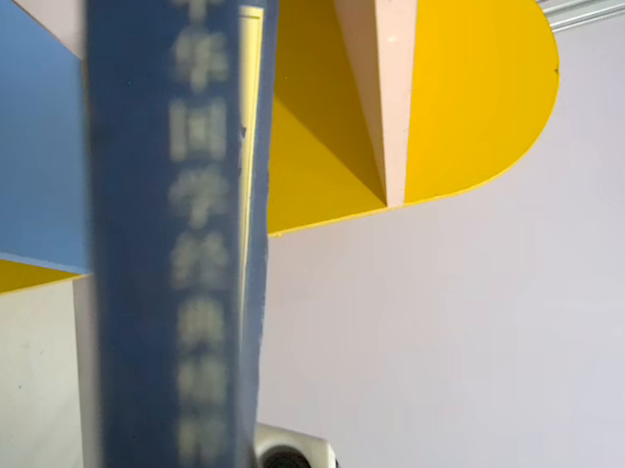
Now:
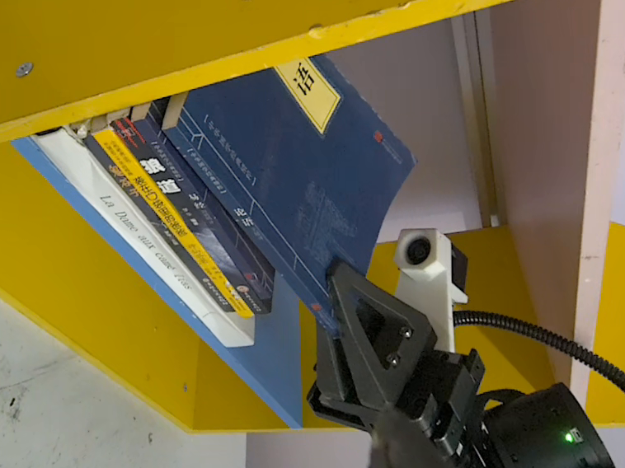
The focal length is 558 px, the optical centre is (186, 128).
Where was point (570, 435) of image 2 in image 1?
moved
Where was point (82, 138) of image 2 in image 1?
out of view
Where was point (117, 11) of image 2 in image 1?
out of view
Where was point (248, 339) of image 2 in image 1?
out of view
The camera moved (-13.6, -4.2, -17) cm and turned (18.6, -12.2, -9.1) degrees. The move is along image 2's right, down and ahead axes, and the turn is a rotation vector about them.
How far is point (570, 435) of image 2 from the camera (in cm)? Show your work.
In image 1: it moved, so can't triangulate
Depth ≈ 34.6 cm
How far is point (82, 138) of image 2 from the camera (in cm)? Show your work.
In image 1: out of view, so can't triangulate
Depth ≈ 28.6 cm
